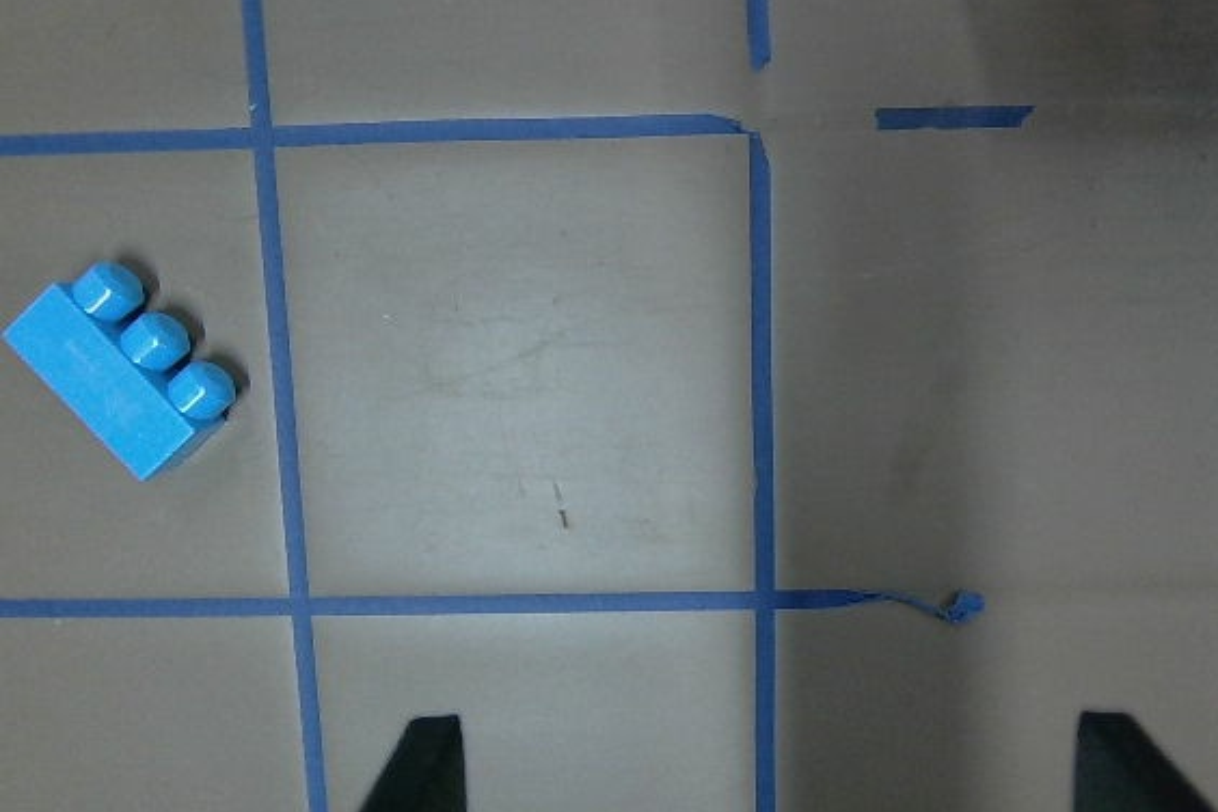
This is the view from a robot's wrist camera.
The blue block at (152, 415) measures 6.3 cm across.
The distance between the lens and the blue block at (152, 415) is 47.5 cm.
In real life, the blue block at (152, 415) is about 10.0 cm long.
